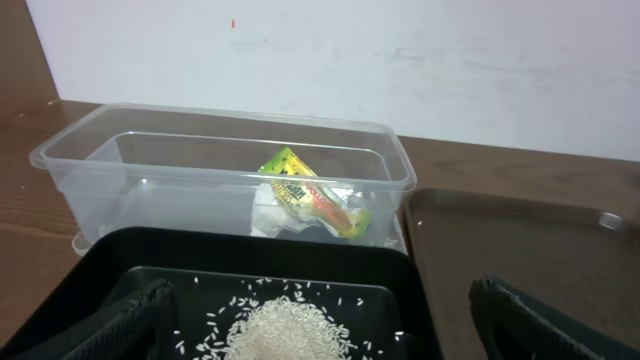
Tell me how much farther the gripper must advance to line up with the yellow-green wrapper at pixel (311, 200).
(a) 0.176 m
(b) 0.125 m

(a)

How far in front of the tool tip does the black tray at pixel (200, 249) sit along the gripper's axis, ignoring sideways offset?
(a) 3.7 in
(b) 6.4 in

(b)

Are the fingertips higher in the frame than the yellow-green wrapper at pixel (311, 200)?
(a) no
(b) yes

(a)

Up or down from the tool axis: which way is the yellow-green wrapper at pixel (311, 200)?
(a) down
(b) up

(a)

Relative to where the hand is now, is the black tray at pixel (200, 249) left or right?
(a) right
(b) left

(b)

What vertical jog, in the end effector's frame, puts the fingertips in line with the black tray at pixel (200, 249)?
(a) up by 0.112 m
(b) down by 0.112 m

(b)

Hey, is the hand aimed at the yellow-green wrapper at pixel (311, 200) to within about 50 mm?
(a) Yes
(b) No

(b)

